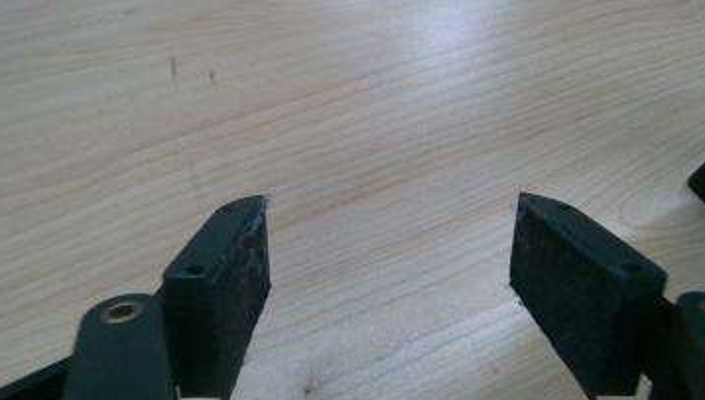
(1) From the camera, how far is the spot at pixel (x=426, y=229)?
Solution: 18.3 cm
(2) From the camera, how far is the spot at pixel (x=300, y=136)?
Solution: 21.7 cm
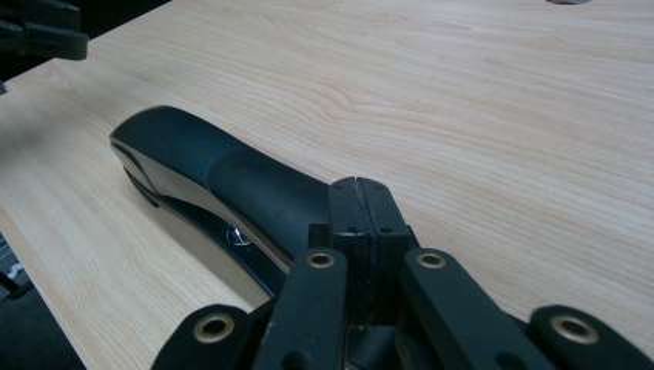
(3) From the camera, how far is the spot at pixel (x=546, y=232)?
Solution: 18.3 cm
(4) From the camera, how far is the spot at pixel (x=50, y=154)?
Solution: 31.0 cm
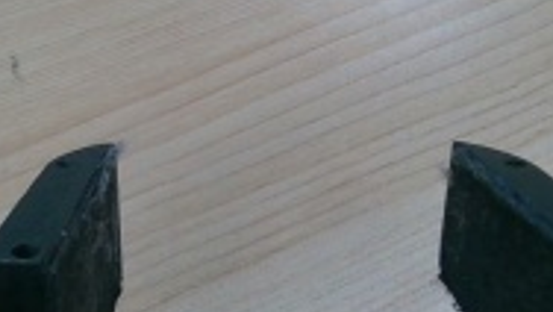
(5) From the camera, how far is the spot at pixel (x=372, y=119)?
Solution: 20.5 cm
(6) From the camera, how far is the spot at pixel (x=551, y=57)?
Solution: 21.4 cm
